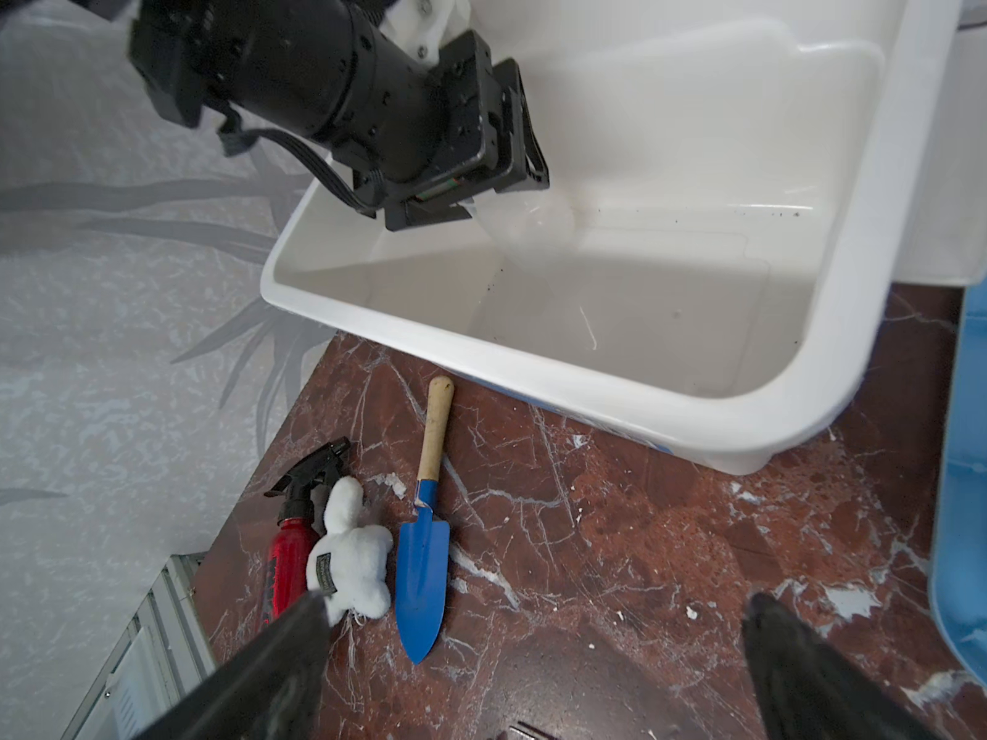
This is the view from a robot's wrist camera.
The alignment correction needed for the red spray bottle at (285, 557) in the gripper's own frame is 20.7 cm left and 20.8 cm down.
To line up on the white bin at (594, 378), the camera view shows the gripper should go up.
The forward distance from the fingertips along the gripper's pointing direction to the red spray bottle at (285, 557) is 19.6 cm.
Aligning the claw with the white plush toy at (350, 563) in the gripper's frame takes 13.7 cm left and 18.5 cm down.
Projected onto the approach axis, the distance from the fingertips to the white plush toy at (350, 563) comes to 16.9 cm.
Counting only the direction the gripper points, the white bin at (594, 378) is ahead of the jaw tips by 5.1 cm.
